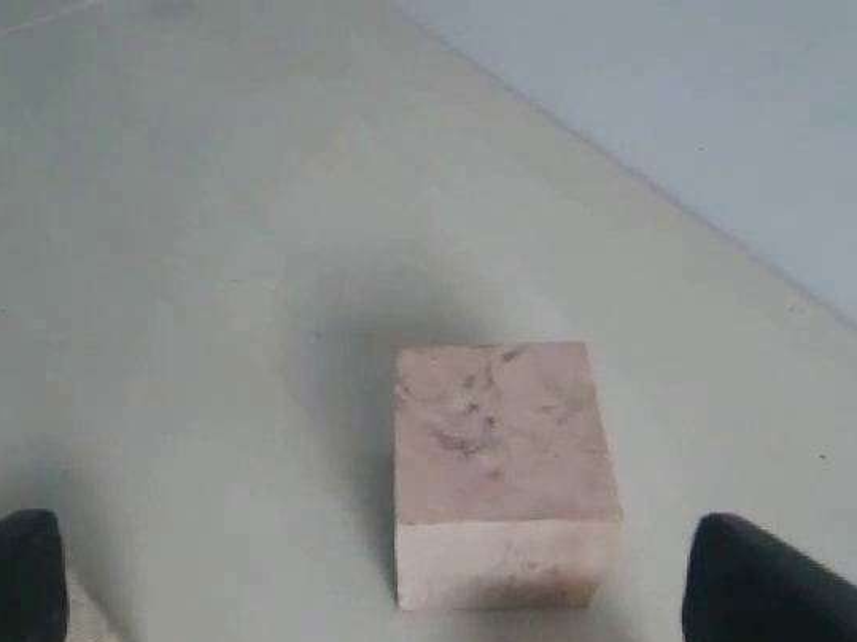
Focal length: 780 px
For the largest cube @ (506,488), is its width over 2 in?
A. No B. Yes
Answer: B
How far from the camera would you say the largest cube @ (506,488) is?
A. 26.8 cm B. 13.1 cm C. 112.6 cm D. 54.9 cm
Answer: A
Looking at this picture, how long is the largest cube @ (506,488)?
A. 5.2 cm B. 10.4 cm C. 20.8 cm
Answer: B
